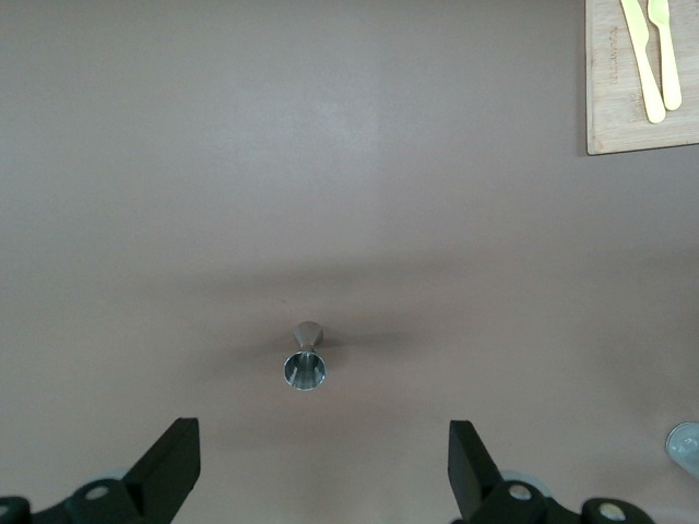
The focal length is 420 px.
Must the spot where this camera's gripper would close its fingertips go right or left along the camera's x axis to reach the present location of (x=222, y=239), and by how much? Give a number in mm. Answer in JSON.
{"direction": "left", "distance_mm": 162}

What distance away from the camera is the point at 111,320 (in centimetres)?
56.9

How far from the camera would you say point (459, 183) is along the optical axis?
1.853 feet

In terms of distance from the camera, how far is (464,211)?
1.879ft

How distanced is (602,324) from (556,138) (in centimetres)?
28.1

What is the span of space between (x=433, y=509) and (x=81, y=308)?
0.599 m

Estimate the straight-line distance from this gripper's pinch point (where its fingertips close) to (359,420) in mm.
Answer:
490

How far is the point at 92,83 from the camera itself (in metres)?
0.510

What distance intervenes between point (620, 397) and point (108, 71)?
846 mm

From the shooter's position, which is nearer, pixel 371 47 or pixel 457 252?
pixel 371 47

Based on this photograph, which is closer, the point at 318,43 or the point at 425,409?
the point at 318,43

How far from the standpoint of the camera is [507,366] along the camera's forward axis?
62.3cm

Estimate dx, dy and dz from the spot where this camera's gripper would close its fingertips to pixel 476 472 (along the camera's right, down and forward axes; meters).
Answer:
(0.044, -0.005, -0.048)

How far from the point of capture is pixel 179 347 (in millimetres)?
583

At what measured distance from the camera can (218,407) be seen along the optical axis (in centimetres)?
60.5

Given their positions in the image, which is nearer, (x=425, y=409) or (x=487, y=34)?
(x=487, y=34)

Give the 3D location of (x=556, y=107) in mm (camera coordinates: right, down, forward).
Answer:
(268, -209, 553)

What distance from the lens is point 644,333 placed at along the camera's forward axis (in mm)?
628

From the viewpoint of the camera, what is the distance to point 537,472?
664mm

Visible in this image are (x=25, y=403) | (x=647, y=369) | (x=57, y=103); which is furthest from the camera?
(x=647, y=369)

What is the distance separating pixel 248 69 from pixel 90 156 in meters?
0.227

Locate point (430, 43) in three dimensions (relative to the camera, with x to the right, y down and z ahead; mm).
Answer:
(97, -280, 527)

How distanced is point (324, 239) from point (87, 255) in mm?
311

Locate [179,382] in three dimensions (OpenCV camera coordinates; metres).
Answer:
(-0.244, 0.164, 0.594)

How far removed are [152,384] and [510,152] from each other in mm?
586

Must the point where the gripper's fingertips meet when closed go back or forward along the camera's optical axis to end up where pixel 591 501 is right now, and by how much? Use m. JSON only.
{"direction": "back", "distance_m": 0.058}

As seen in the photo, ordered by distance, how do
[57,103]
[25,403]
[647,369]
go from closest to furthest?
[57,103] → [25,403] → [647,369]
